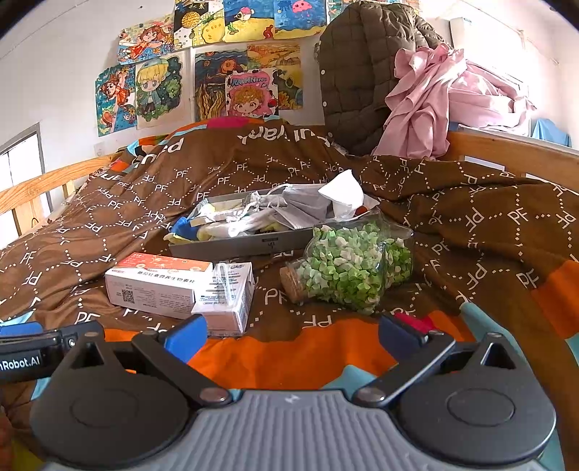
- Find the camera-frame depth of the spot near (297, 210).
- about 430 millimeters
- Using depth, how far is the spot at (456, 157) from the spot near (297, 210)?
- about 429 millimeters
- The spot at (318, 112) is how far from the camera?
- about 1208 millimeters
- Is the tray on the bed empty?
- No, the tray is filled with various items.
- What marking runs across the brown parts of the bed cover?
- Small pale squiggly marks
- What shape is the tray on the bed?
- The tray is rectangular.
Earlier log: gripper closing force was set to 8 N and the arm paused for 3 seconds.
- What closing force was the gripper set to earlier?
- The gripper closing force was set to 8 N.
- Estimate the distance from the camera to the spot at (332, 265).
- about 317 millimeters
